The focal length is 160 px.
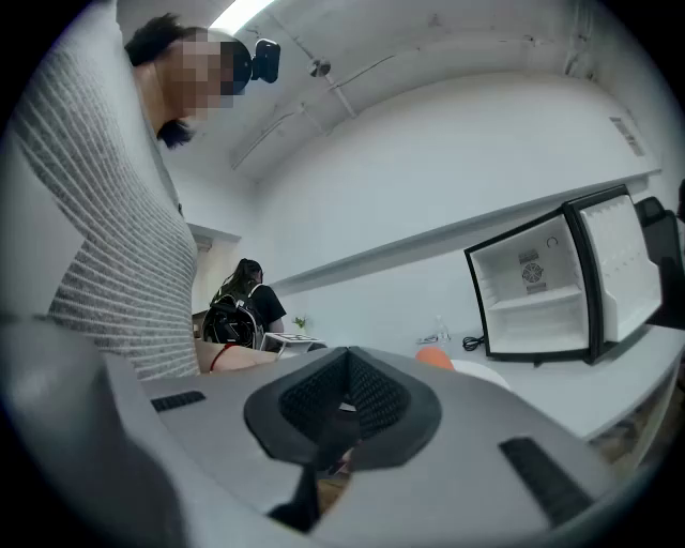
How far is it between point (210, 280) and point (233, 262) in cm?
119.1

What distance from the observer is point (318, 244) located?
1.48 metres

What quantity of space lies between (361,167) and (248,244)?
1768 millimetres

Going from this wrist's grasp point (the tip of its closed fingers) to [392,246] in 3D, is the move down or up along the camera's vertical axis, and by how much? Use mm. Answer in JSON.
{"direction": "up", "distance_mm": 233}

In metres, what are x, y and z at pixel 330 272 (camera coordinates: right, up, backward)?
(-0.142, -0.022, -1.532)

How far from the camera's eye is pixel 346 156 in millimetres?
1433

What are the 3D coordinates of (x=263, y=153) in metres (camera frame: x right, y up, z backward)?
(-1.141, 1.640, -1.841)

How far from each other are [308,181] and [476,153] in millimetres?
1615

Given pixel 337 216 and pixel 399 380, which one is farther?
pixel 337 216

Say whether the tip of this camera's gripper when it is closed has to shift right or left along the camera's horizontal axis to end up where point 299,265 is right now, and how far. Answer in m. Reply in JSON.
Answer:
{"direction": "left", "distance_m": 0.451}

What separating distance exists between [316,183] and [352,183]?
1.528ft

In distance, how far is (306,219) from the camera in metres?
1.60

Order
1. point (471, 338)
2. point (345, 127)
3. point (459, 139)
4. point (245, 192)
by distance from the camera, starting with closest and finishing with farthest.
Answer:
point (471, 338), point (459, 139), point (345, 127), point (245, 192)

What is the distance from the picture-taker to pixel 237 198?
1972 millimetres

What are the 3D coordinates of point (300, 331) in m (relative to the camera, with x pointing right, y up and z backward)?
(-0.465, -0.636, -1.586)

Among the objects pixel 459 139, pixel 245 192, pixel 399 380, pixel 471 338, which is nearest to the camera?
pixel 399 380

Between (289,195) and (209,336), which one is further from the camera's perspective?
(289,195)

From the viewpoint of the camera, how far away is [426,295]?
43.19 inches

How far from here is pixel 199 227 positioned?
1500 millimetres

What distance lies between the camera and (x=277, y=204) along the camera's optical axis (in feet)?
6.25

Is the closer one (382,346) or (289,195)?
(382,346)

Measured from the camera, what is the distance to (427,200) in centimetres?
102.4

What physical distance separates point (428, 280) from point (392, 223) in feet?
1.65

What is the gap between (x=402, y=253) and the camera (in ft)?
3.98

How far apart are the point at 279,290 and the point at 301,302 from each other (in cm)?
39.3

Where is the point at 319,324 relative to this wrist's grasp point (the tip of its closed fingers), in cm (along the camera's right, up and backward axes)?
(-24.6, -49.0, -143.5)

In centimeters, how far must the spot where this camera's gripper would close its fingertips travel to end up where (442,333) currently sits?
74.5
